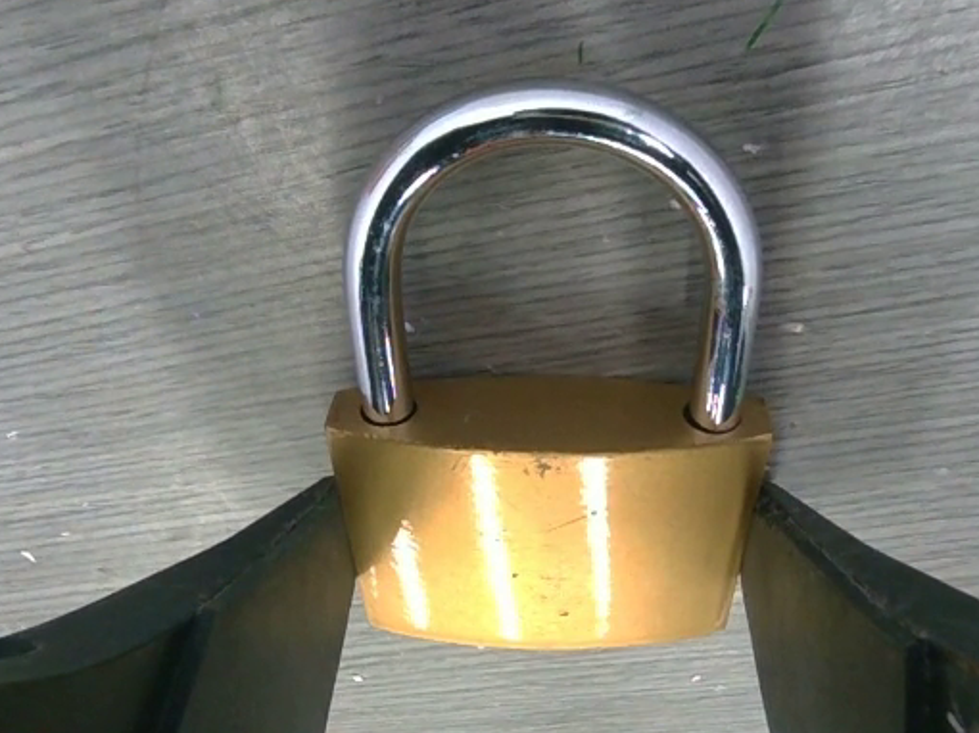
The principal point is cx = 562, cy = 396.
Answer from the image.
Question: What would the coordinates of the shackle be in the camera's reference frame (x right, y down, z forward), in millimetres?
Answer: (2, -32, 96)

Question: Determine the vector, in millimetres, from the camera's origin to the padlock, with components along x right, y down, z forward.
Answer: (-2, 14, 119)

